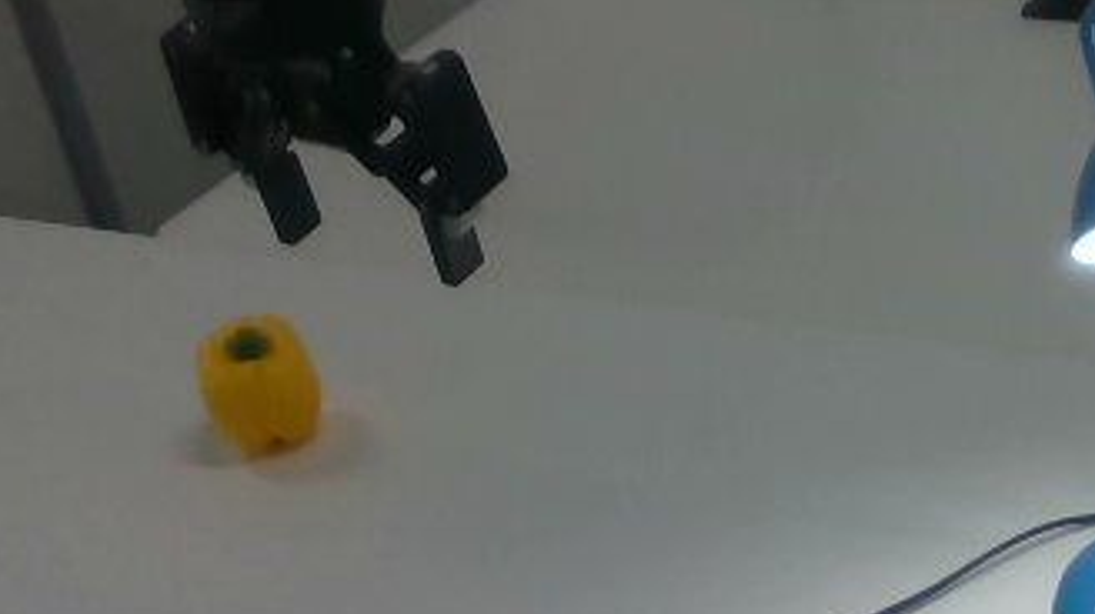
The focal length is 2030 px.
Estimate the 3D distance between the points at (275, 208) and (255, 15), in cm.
13.4
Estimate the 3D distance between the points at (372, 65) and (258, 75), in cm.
5.7
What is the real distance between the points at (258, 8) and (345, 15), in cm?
3.3
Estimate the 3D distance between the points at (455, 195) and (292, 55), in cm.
8.2
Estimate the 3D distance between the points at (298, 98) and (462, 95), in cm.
7.3
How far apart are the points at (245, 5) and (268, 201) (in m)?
0.13
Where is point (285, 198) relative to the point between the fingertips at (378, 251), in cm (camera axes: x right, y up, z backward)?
-4.2, 2.4, -0.4
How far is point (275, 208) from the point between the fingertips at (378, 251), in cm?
4.9
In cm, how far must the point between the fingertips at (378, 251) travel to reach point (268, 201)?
5.2
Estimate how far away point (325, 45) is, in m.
0.77
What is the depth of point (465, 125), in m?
0.80
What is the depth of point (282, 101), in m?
0.82
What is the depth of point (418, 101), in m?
0.78
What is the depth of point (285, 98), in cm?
81.9
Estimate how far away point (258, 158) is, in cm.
85.5
